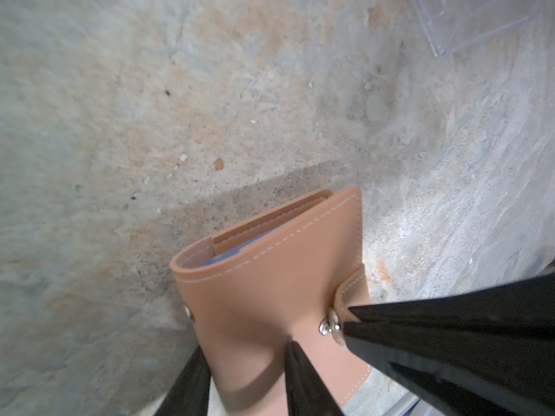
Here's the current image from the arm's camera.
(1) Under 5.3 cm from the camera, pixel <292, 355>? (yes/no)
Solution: No.
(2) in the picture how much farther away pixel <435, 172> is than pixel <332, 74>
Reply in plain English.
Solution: That's about 6.1 cm.
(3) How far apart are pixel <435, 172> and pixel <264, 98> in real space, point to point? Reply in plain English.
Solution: It comes to 12.9 cm.
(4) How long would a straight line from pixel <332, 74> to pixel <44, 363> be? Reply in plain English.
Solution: Roughly 13.7 cm in a straight line.
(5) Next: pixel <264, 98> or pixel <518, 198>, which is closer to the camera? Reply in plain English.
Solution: Looks like pixel <264, 98>.
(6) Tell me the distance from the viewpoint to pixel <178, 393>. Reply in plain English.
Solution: The camera is 6.1 cm from pixel <178, 393>.
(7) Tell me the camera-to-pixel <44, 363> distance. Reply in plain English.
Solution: Approximately 5.9 cm.
